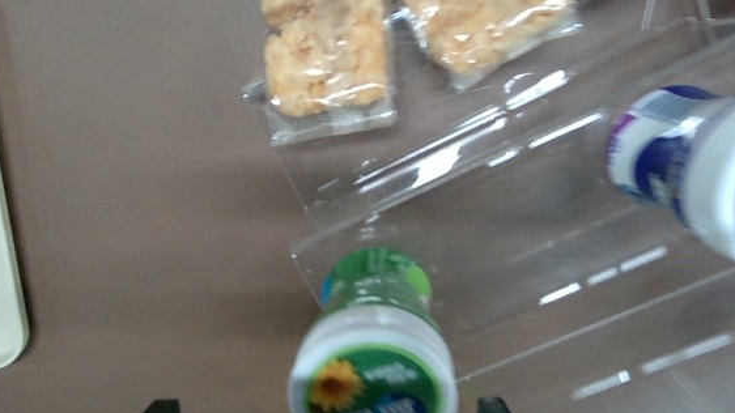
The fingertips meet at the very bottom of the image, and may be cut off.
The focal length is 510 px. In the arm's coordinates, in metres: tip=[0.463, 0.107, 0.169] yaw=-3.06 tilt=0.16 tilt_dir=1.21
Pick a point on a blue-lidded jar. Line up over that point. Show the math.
Blue-lidded jar: at (713, 178)
Spot straight below the gripper: (336, 390)
Offset right in the image ≈ 0.110 m
Offset up in the image ≈ 0.067 m
Image right, in the arm's axes = (cos(yaw), sin(yaw)) = (cos(-3.06), sin(-3.06)) = (-0.997, -0.082)
Image up, in the arm's axes = (-sin(yaw), cos(yaw)) = (0.082, -0.997)
Move = offset right * image right + offset up * image up = 0.110 * (-0.997, -0.082) + 0.067 * (0.082, -0.997) = (-0.104, -0.076) m
New position = tip + move = (0.463, 0.107) + (-0.104, -0.076) = (0.359, 0.031) m
Distance to move = sqrt((-0.104)^2 + (-0.076)^2) = 0.129 m
Lined up before the move (within 0.02 m)? 0.129 >= 0.02, so no
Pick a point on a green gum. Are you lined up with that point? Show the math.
Green gum: at (372, 377)
Spot straight below the gripper: (336, 390)
Offset right in the image ≈ 0.011 m
Offset up in the image ≈ 0.005 m
Image right, in the arm's axes = (cos(yaw), sin(yaw)) = (cos(-3.06), sin(-3.06)) = (-0.997, -0.082)
Image up, in the arm's axes = (-sin(yaw), cos(yaw)) = (0.082, -0.997)
Move = offset right * image right + offset up * image up = 0.011 * (-0.997, -0.082) + 0.005 * (0.082, -0.997) = (-0.011, -0.006) m
New position = tip + move = (0.463, 0.107) + (-0.011, -0.006) = (0.452, 0.101) m
Distance to move = sqrt((-0.011)^2 + (-0.006)^2) = 0.013 m
Lined up (within 0.02 m)? 0.013 < 0.02, so yes
